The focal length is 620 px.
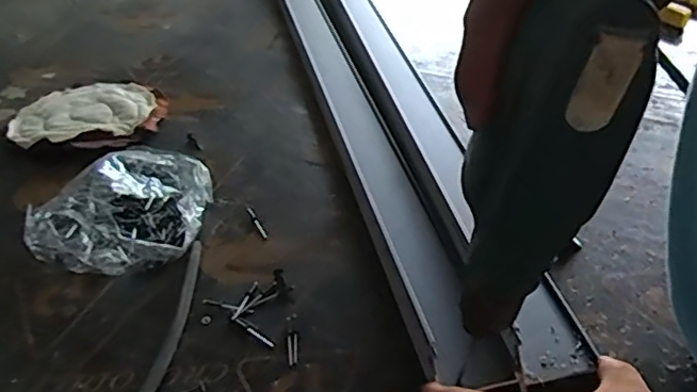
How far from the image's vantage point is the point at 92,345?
419 millimetres

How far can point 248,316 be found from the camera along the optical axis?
1.414ft

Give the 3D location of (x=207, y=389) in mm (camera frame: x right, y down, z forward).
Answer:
(-88, 120, 388)

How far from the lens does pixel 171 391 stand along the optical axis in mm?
387

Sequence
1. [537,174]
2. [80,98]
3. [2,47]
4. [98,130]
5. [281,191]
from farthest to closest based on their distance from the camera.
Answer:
[2,47] → [80,98] → [98,130] → [281,191] → [537,174]

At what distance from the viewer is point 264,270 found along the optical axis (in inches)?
18.46

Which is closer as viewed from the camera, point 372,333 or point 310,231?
point 372,333

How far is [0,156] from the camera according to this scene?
1.961ft

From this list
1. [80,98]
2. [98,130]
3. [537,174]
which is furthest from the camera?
[80,98]

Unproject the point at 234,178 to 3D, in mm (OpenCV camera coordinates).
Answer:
(-103, -16, 567)

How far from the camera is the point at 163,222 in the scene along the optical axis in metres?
0.509

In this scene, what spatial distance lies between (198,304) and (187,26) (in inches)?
20.93

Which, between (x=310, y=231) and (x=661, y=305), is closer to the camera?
(x=661, y=305)

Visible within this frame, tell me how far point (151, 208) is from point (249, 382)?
0.639 ft

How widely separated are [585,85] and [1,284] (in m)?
0.445

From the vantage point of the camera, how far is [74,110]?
0.655 metres

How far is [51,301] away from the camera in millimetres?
453

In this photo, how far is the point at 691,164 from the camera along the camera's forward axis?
0.310 metres

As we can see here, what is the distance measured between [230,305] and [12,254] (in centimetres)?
19.4

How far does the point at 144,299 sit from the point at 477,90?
31.6 centimetres

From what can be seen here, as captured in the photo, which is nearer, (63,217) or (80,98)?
(63,217)

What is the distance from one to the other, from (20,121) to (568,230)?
1.901ft

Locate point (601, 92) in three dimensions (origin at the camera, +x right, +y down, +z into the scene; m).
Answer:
(0.081, -0.033, 0.200)
